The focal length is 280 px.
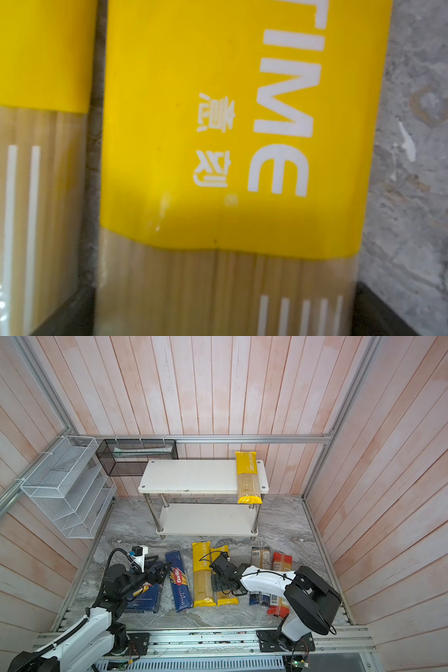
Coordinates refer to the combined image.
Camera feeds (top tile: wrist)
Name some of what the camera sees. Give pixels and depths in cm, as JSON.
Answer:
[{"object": "yellow bag", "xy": [228, 93], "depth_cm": 6.8}]

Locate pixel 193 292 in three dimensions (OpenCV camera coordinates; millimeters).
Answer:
(-8, 31, 77)

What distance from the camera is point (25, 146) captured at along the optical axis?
3.14 inches

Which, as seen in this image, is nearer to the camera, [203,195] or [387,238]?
[203,195]

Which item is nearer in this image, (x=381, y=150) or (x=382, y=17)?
(x=382, y=17)

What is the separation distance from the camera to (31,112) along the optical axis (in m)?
0.08

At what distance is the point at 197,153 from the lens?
70mm

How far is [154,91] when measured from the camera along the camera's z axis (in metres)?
0.07

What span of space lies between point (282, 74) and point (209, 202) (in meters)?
0.04

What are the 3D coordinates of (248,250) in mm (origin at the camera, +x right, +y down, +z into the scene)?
(6, 20, 75)

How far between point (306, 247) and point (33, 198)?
80mm

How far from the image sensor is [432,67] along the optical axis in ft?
0.29

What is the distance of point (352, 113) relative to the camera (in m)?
0.07

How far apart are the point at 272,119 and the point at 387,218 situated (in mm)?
58

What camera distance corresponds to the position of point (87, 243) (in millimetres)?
107

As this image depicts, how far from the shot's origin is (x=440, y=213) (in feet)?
0.31

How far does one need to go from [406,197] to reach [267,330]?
0.202 ft

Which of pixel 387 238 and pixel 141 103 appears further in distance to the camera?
pixel 387 238
